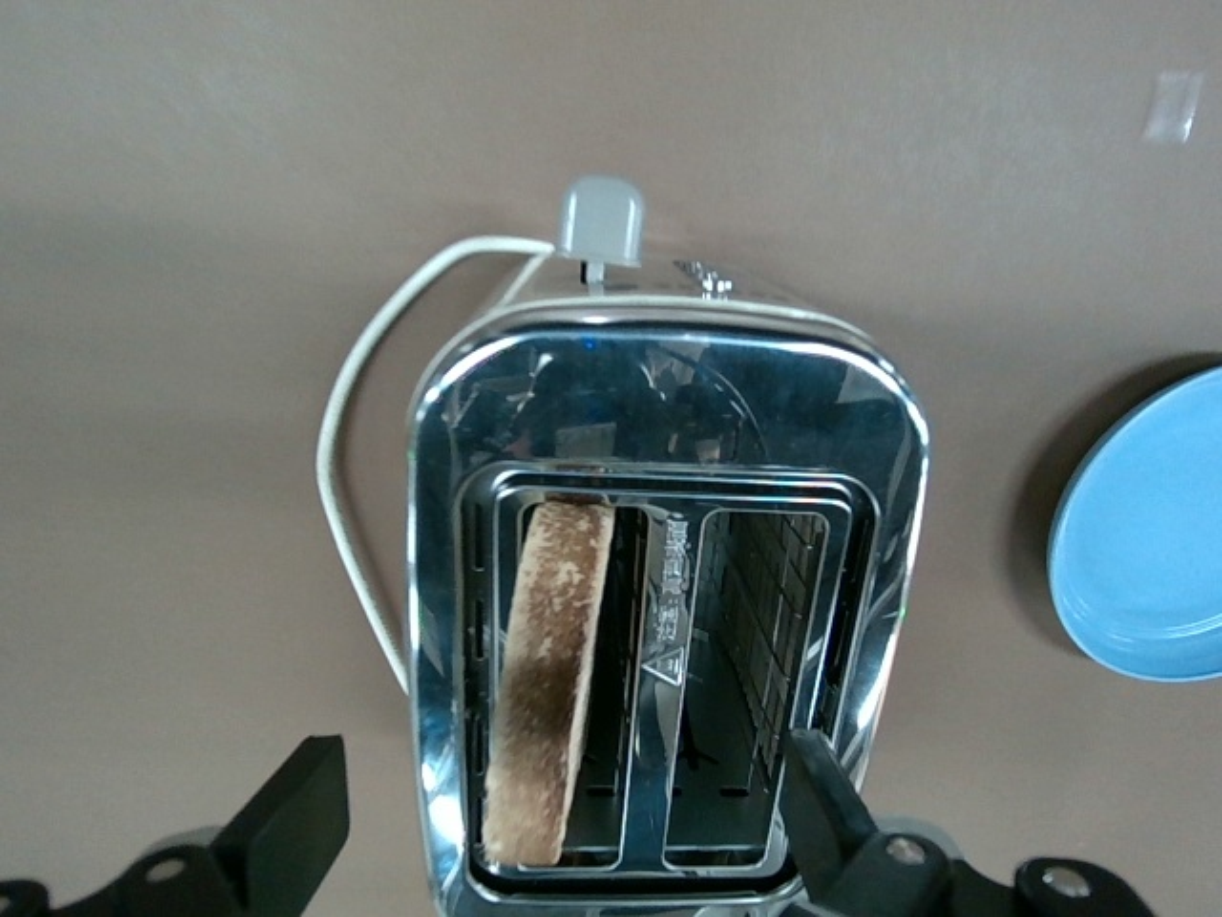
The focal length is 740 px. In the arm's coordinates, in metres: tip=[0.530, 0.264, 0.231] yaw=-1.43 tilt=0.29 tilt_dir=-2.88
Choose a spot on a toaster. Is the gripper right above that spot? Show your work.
Toaster: pixel (676, 392)
Spot straight below the gripper: (571, 717)
Offset right in the image ≈ 0.030 m
Offset up in the image ≈ 0.064 m
Image right, in the arm's axes = (cos(yaw), sin(yaw)) = (cos(-1.43), sin(-1.43)) = (0.140, -0.990)
Image up, in the arm's axes = (-sin(yaw), cos(yaw)) = (0.990, 0.140)
Move = offset right * image right + offset up * image up = 0.030 * (0.140, -0.990) + 0.064 * (0.990, 0.140) = (0.068, -0.021) m
Goal = tip + move = (0.530, 0.264) + (0.068, -0.021) = (0.598, 0.243) m
Length of the move = sqrt(0.068^2 + (-0.021)^2) = 0.071 m
Lined up (within 0.02 m)? 0.071 >= 0.02, so no
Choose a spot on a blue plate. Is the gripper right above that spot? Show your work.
Blue plate: pixel (1135, 553)
Spot straight below the gripper: (571, 717)
Offset right in the image ≈ 0.321 m
Offset up in the image ≈ -0.092 m (as if seen from straight overhead; perspective puts the point's pixel above the landing spot)
Image right, in the arm's axes = (cos(yaw), sin(yaw)) = (cos(-1.43), sin(-1.43)) = (0.140, -0.990)
Image up, in the arm's axes = (-sin(yaw), cos(yaw)) = (0.990, 0.140)
Move = offset right * image right + offset up * image up = 0.321 * (0.140, -0.990) + (-0.092) * (0.990, 0.140) = (-0.046, -0.331) m
Goal = tip + move = (0.530, 0.264) + (-0.046, -0.331) = (0.484, -0.067) m
Length of the move = sqrt((-0.046)^2 + (-0.331)^2) = 0.334 m
Lined up (within 0.02 m)? 0.334 >= 0.02, so no
